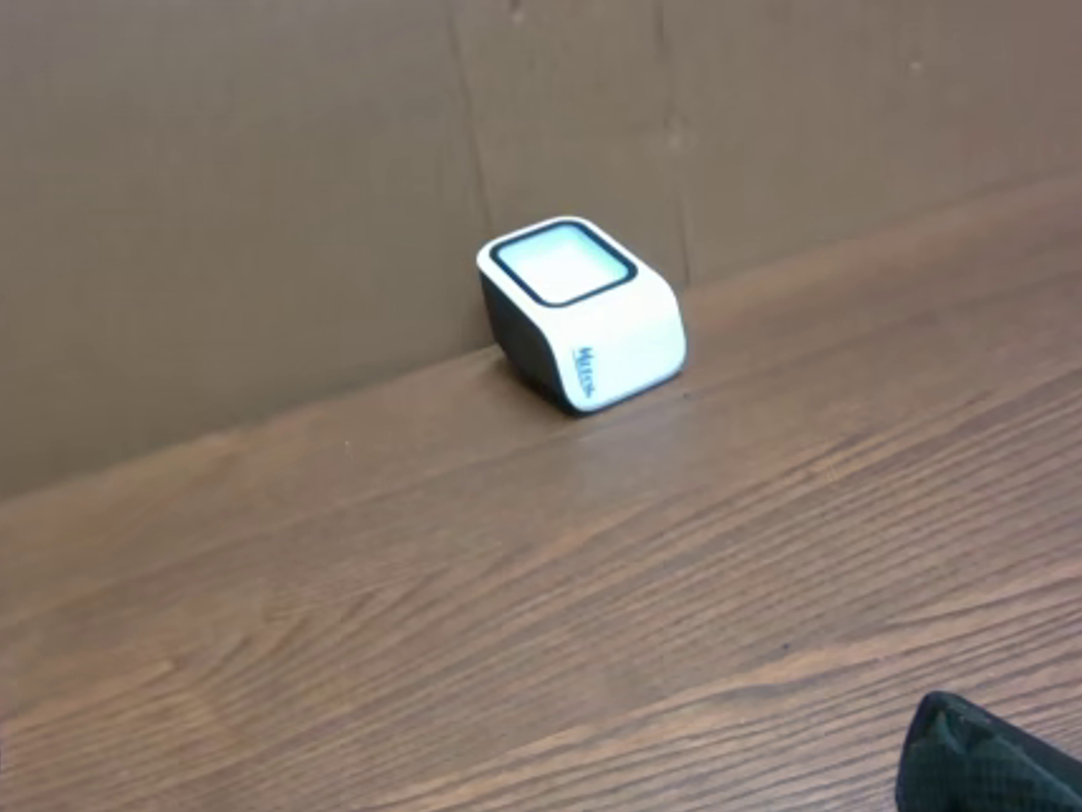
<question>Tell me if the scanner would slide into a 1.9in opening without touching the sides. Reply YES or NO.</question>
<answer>NO</answer>
